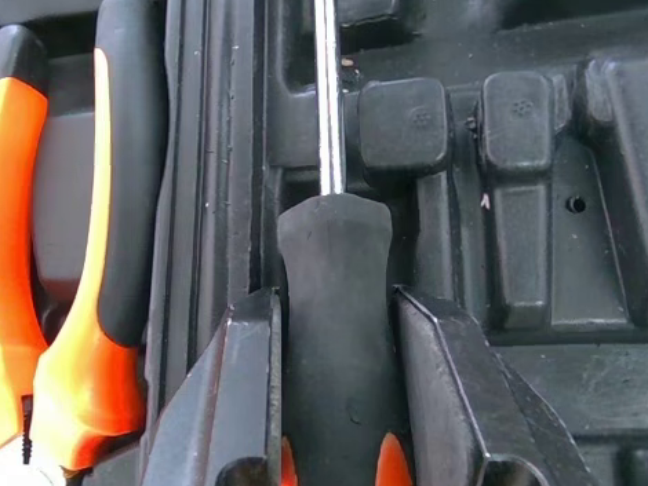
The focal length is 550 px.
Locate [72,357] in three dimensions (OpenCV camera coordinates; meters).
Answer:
(-0.049, 0.022, 0.101)

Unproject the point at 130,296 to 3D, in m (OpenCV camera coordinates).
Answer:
(-0.038, 0.011, 0.104)

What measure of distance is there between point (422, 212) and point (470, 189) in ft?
0.034

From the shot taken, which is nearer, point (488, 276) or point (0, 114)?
point (488, 276)

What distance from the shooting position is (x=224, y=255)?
10.2 cm

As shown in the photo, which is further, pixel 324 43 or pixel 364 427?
pixel 324 43

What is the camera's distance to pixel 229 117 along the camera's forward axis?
110mm

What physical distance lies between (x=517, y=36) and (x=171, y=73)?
7.3 centimetres

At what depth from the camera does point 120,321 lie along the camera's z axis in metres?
0.103

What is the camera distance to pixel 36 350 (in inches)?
4.38

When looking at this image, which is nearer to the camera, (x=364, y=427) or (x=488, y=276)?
(x=364, y=427)

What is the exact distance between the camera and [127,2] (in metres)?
0.124

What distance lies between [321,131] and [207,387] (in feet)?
0.187

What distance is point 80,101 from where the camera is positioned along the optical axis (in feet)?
0.431

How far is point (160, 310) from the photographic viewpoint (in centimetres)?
10.0

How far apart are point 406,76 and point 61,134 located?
8.1cm

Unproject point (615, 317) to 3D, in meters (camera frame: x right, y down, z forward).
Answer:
(0.051, 0.013, 0.097)

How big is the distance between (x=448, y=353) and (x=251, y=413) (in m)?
0.027

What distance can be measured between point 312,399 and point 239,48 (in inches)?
2.90

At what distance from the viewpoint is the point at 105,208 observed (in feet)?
0.352

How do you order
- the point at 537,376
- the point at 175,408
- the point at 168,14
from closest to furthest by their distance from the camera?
1. the point at 175,408
2. the point at 537,376
3. the point at 168,14

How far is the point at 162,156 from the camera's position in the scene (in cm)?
11.3

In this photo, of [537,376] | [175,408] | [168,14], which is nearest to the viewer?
[175,408]
